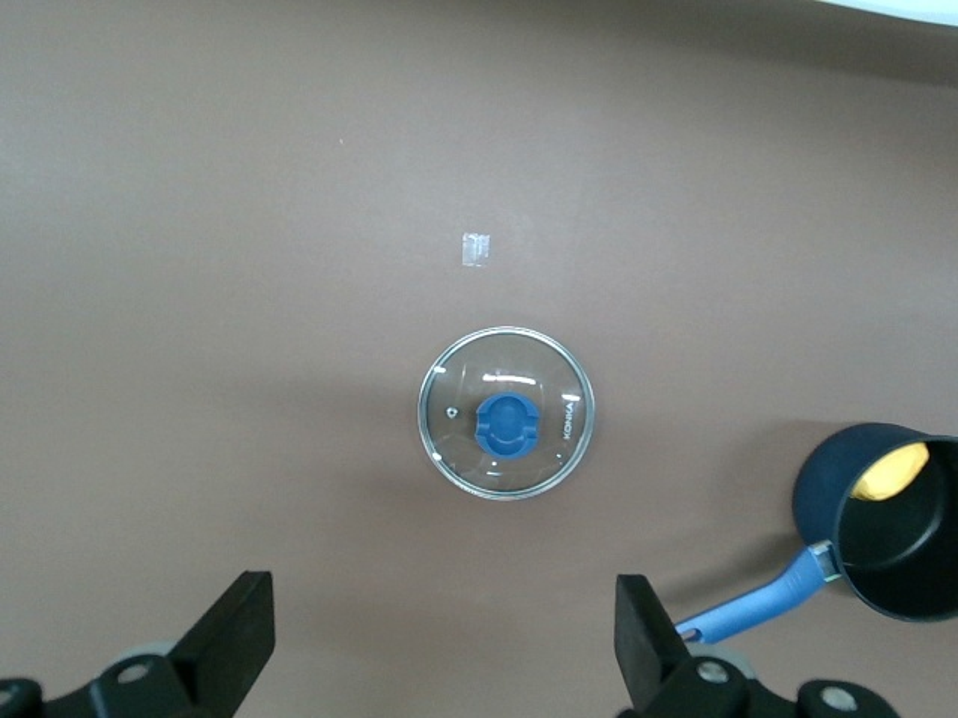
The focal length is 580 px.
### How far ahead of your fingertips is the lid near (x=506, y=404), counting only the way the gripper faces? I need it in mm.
Approximately 369 mm.

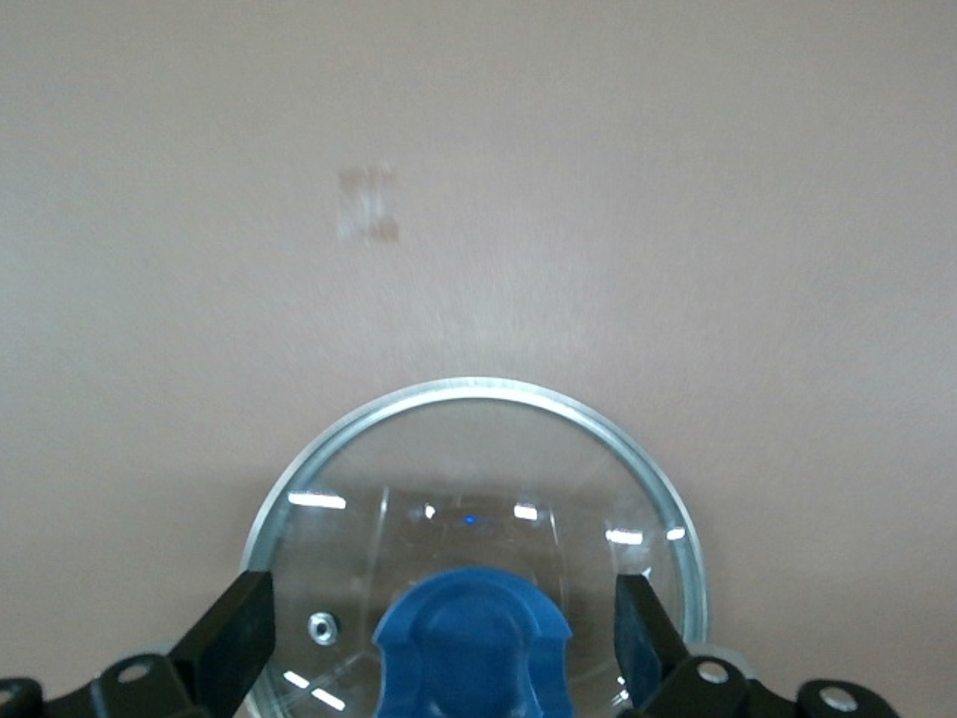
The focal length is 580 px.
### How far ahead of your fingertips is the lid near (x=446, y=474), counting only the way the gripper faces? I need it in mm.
Approximately 55 mm.

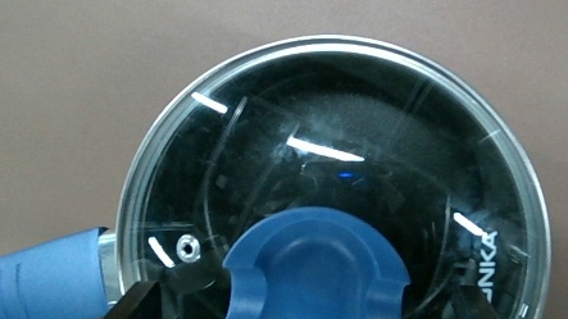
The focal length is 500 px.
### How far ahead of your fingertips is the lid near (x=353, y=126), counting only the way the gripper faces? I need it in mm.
Approximately 36 mm.

